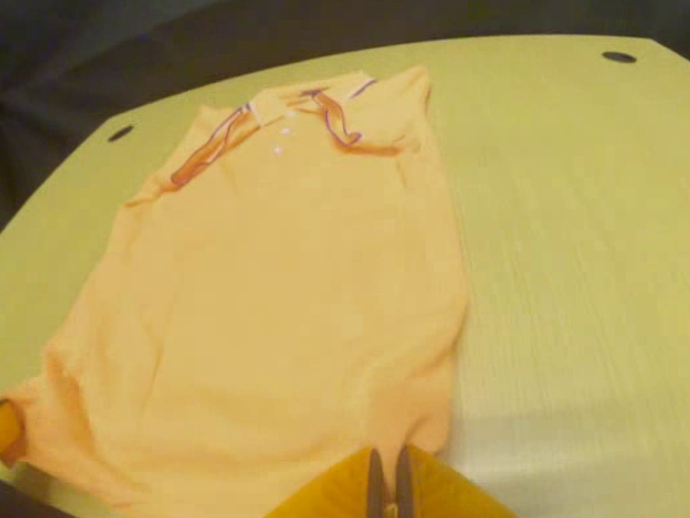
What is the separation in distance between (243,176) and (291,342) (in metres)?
0.219

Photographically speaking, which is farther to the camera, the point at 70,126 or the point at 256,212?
the point at 70,126

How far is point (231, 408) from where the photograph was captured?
0.207 meters

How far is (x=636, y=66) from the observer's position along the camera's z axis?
428 mm

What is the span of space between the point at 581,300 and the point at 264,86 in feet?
1.926

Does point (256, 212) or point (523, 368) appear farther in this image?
point (256, 212)

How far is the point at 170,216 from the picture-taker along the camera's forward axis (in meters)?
0.366

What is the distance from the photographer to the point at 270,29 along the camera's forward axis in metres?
0.637

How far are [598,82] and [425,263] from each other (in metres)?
0.388

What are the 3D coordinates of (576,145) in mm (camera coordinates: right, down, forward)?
(200, -116, 317)

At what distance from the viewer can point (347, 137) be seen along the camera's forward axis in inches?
14.51

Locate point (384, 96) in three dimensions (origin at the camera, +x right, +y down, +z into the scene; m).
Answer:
(0.041, -0.208, 0.443)

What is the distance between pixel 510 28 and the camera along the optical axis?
0.588 m

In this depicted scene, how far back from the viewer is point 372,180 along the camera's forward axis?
1.097 ft

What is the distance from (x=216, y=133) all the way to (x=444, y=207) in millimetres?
289

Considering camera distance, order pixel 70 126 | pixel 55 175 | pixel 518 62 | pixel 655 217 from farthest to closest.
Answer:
1. pixel 70 126
2. pixel 55 175
3. pixel 518 62
4. pixel 655 217

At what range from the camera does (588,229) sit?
24.7 centimetres

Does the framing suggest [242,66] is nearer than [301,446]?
No

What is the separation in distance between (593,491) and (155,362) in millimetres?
258

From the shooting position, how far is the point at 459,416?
0.184 metres

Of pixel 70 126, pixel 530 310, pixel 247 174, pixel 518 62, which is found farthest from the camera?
pixel 70 126

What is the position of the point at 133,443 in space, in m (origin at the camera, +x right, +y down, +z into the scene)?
(-0.122, 0.115, 0.195)

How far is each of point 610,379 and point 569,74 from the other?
45.2cm
